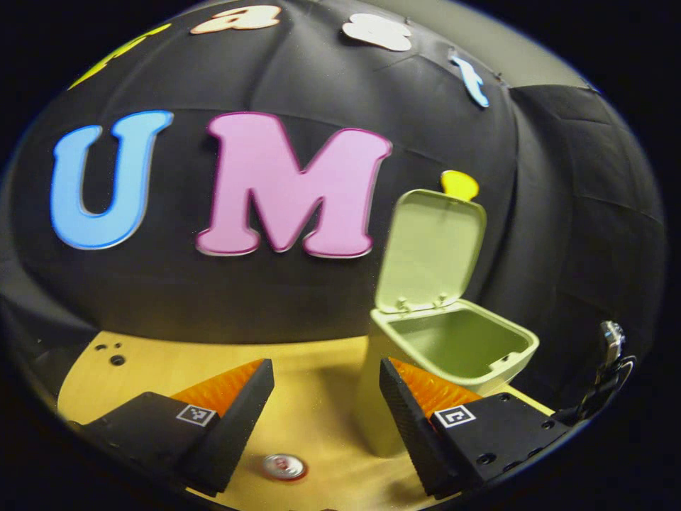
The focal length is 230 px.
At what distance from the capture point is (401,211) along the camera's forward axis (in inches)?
10.65

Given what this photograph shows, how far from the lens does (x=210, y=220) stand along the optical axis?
0.37 m

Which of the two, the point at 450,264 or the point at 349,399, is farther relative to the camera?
the point at 349,399

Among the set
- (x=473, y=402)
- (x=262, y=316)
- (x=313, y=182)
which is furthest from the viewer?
(x=262, y=316)

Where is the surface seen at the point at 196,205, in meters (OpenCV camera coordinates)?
(-0.262, -0.108, 0.347)

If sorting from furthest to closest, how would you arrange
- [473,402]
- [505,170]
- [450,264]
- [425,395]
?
[505,170] > [450,264] > [425,395] > [473,402]

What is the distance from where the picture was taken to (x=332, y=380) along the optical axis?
476 mm

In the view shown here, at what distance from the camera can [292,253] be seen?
0.44 metres

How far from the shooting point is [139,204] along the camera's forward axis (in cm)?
28.9

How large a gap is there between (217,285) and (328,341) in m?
0.38

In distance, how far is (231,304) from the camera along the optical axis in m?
0.44

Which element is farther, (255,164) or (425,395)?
(255,164)

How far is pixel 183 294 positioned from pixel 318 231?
33.0 centimetres

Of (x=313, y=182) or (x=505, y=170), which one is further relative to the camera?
(x=505, y=170)

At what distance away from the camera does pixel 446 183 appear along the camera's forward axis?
50.8 cm

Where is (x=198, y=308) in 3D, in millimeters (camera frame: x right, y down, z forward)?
(-315, 132, 421)

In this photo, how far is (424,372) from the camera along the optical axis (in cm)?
11.6

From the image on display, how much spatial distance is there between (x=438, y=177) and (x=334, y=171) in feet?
0.91

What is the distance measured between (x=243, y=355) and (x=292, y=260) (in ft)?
1.09

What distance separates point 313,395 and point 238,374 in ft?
1.35

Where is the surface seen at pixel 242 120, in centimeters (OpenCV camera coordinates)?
(-17.1, -28.3, 31.7)

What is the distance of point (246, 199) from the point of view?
375 mm

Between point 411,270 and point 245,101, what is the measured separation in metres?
0.45
